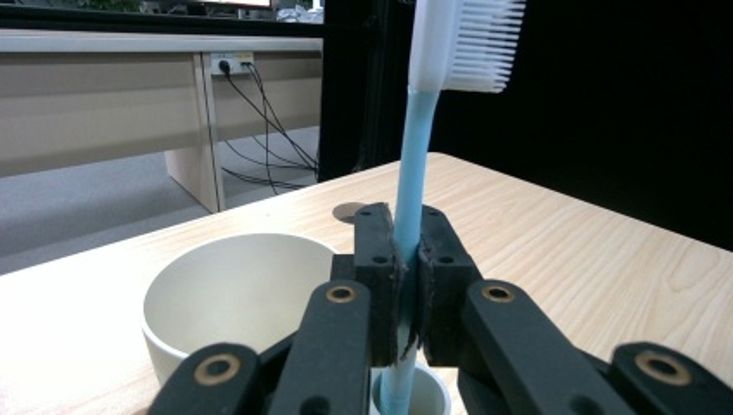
> What depth would a depth sensor at the camera report for the toothbrush near (412, 215)? Give it in meters. Format: JSON
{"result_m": 0.09}
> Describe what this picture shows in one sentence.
A black gripper holds a blue and white toothbrush upright over a light wooden table, with its lower end in a small cup and a larger pale cup to the left.
> Can you tell how far point (522, 298) is from the camera? Give it in meters. Format: JSON
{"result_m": 0.07}
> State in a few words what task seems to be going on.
Moving a toothbrush into or out of a cup
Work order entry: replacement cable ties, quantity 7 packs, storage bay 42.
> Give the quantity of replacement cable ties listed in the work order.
The listed quantity is 7 packs.
> Depth reading at point (70, 244)? Give it in meters. Format: JSON
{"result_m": 1.28}
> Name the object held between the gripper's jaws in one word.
Toothbrush
